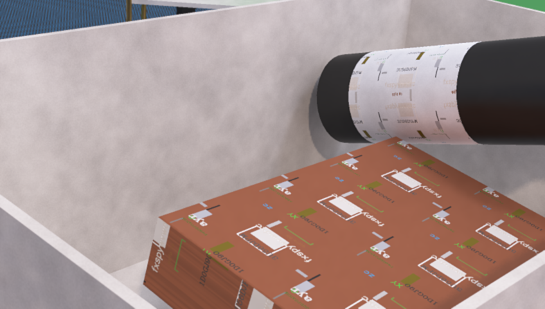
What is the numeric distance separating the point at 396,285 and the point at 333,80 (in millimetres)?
295

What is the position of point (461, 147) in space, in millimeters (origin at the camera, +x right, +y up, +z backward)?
(205, 8, -876)

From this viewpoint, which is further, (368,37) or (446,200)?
(368,37)

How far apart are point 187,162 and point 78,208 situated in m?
0.11

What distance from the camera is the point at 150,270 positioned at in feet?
1.72

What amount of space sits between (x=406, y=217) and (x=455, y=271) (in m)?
0.07

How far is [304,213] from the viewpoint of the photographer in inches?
22.04

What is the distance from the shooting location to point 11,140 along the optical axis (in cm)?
58.6

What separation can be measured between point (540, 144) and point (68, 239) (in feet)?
1.27

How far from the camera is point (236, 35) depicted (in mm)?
711

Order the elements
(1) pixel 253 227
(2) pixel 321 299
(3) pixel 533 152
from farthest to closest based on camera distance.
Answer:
(3) pixel 533 152 > (1) pixel 253 227 > (2) pixel 321 299

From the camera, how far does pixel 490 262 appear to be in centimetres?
56.5

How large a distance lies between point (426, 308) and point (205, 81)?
0.30 m

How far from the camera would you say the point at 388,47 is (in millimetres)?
878

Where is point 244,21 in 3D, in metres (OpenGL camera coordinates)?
(-0.025, 0.117, -0.712)

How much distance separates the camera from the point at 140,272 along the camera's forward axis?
70.1 centimetres

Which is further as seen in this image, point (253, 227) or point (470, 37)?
point (470, 37)

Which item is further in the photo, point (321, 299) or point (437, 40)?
point (437, 40)

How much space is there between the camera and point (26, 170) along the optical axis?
60.2 cm

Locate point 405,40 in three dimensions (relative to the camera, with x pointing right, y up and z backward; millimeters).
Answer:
(147, 127, -896)

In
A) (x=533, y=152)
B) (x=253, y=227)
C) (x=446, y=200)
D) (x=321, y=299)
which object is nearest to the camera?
(x=321, y=299)

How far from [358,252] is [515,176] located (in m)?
0.36

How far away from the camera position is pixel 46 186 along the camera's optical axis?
24.41 inches
